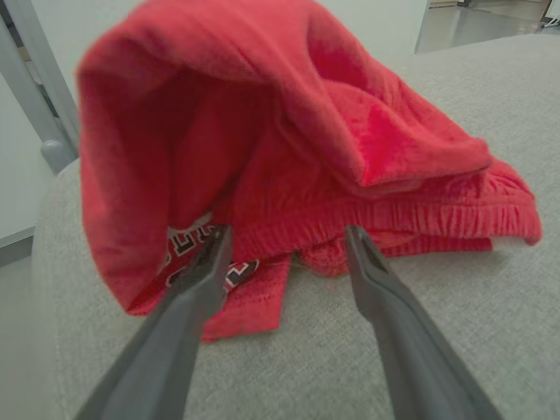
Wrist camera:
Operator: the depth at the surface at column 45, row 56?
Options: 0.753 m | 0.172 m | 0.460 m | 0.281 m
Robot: 0.460 m
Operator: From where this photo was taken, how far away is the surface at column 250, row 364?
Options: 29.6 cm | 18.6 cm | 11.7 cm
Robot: 11.7 cm
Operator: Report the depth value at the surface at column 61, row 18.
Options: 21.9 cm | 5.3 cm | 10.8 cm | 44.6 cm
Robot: 44.6 cm
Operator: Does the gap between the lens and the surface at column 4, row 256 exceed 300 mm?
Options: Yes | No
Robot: Yes
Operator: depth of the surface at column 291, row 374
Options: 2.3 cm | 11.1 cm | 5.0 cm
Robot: 11.1 cm
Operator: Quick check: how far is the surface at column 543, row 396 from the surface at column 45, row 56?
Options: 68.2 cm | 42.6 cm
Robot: 68.2 cm
